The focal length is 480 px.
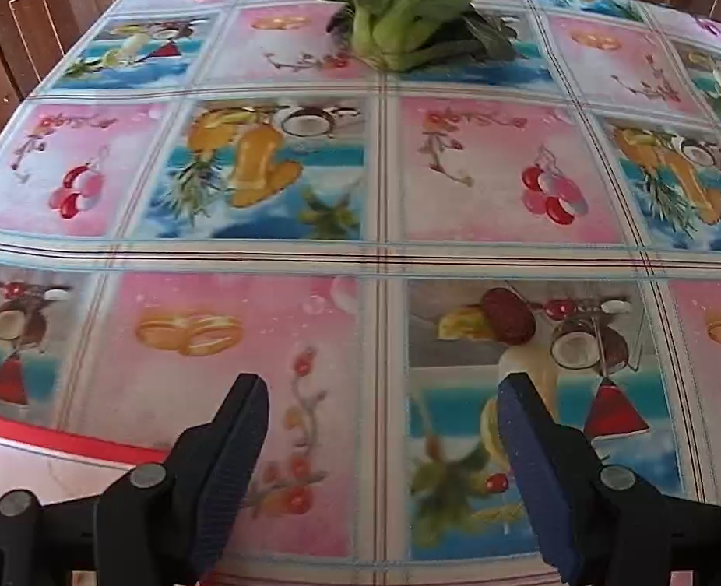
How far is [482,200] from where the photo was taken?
0.244 m

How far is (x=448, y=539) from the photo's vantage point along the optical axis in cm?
15.7

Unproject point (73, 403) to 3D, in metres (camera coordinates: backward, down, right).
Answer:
(-0.183, 0.051, -0.128)

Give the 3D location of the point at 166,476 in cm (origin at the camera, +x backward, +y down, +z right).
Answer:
(-7.6, 3.3, -3.5)

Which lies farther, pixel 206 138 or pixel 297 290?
pixel 206 138

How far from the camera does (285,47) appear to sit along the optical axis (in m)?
0.335

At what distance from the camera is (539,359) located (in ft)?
0.639

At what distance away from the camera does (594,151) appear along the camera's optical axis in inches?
10.56

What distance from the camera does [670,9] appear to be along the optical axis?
38.3cm

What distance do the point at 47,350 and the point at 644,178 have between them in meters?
0.349

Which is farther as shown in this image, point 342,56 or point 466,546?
point 342,56

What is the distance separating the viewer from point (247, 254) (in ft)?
0.739

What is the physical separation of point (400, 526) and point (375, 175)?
0.176 m

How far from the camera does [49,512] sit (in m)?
0.067

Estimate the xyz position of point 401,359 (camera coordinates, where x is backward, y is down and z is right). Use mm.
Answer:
(-197, 28, 17)

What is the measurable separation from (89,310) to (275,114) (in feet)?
0.540

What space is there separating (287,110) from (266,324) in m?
0.153

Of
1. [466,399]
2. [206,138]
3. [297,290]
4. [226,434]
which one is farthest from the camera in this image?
[206,138]

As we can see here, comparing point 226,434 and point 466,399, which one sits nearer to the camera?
point 226,434

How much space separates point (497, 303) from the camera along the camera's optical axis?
8.27 inches

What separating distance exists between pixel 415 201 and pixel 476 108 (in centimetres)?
9.7

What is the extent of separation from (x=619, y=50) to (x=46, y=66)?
1.361 metres

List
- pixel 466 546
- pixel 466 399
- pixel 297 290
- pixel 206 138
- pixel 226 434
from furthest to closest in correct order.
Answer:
1. pixel 206 138
2. pixel 297 290
3. pixel 466 399
4. pixel 466 546
5. pixel 226 434
